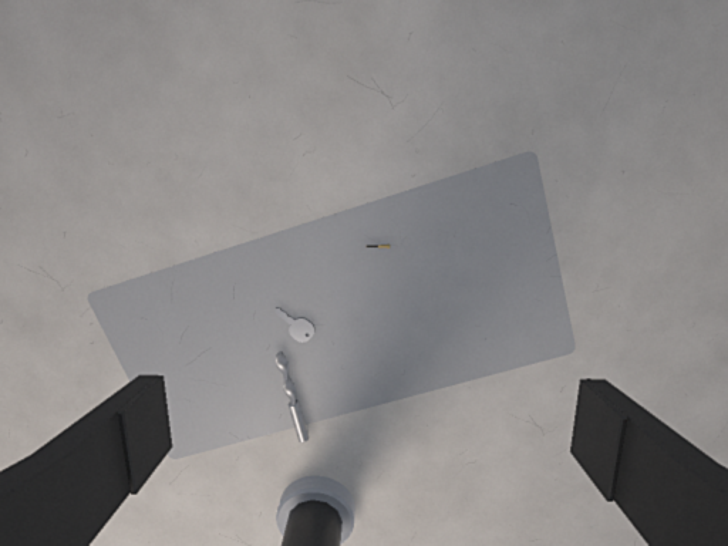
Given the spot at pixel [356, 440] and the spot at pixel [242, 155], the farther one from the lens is the spot at pixel [356, 440].
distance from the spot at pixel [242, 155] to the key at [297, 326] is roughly 17.4 cm
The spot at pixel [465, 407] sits 41.6 cm from the camera.
